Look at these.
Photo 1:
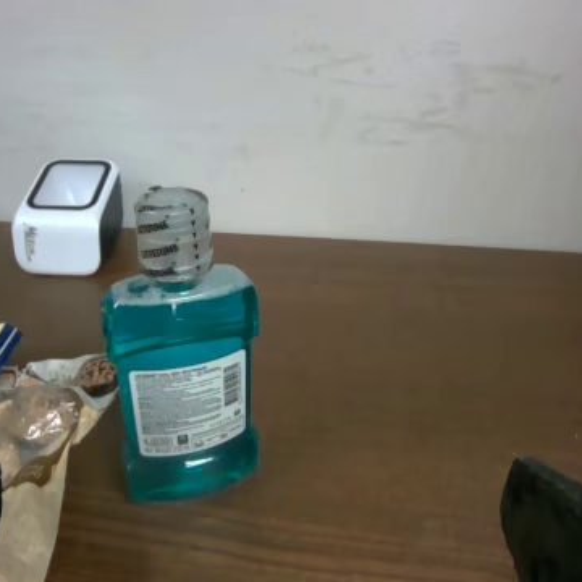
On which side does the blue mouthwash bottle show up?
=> left
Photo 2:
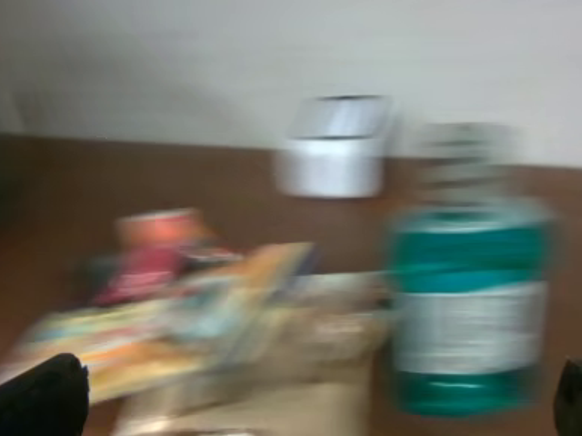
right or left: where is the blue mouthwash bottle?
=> right
